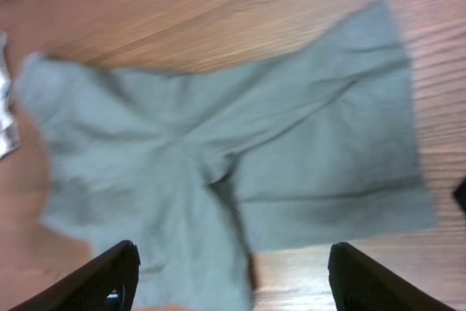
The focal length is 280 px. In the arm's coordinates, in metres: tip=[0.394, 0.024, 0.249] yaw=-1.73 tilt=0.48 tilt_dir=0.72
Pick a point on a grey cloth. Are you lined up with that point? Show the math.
Grey cloth: at (273, 138)
Spot straight below the gripper: (316, 158)
Gap right in the image ≈ -0.054 m
Gap up in the image ≈ 0.022 m
Image right, in the arm's axes = (cos(yaw), sin(yaw)) = (cos(-1.73), sin(-1.73)) = (-0.159, -0.987)
Image up, in the arm's axes = (-sin(yaw), cos(yaw)) = (0.987, -0.159)
Move = gap right · image right + gap up · image up = -0.054 · (-0.159, -0.987) + 0.022 · (0.987, -0.159) = (0.030, 0.050) m
New position = tip + move = (0.394, 0.024) + (0.030, 0.050) = (0.424, 0.074) m
Distance to move = √(0.030² + 0.050²) = 0.058 m
Lined up (within 0.02 m)? 0.058 ≥ 0.02, so no
